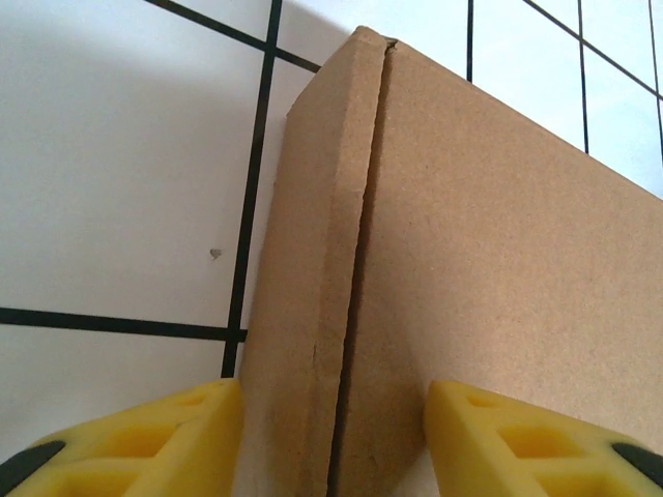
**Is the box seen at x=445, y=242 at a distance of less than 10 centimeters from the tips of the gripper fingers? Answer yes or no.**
yes

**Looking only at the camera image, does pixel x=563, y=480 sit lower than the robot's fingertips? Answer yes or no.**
yes

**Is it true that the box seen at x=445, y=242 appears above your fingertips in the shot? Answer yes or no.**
yes

